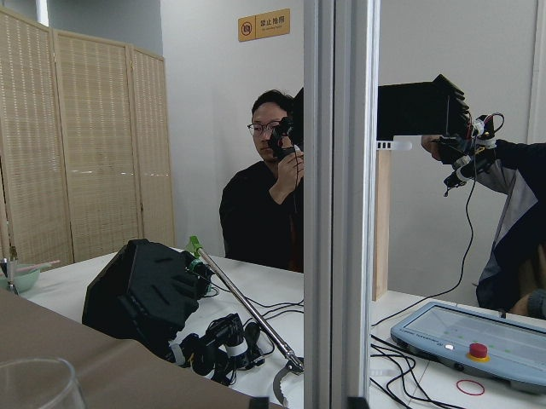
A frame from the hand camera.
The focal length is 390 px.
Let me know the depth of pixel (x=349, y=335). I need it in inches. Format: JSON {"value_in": 14.7}
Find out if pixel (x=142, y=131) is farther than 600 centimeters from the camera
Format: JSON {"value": false}
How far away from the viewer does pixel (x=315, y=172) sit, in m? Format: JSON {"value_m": 0.371}
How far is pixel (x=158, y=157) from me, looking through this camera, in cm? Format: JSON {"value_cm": 241.9}
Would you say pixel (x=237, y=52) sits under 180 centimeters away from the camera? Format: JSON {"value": false}
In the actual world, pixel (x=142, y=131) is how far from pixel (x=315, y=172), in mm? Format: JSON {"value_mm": 2094}
